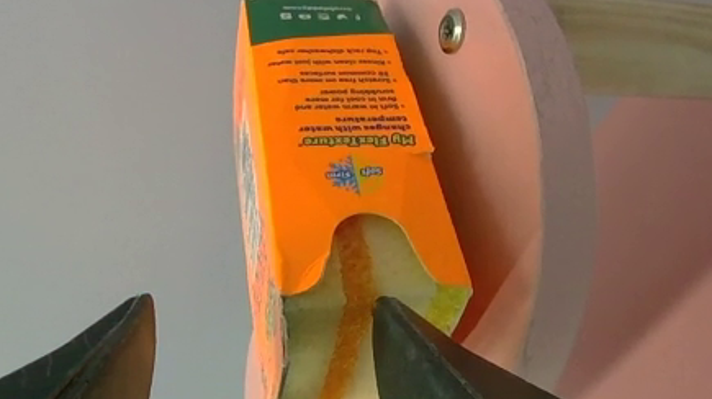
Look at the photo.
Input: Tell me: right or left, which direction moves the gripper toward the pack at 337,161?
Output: right
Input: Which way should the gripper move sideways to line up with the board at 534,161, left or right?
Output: right
